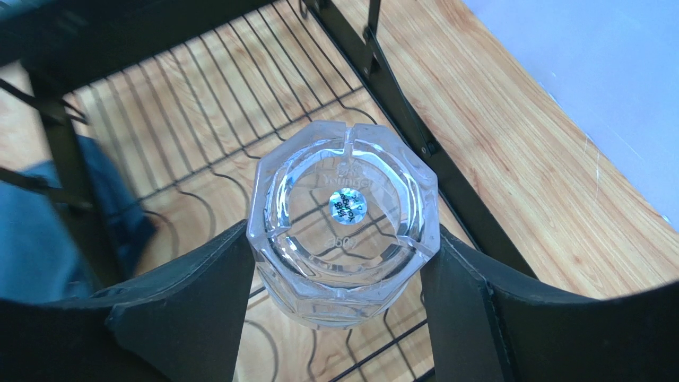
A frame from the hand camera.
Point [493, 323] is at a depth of 7.3 centimeters.
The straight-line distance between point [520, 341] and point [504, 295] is 1.0 centimeters.
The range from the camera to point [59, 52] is 31.6 centimeters.
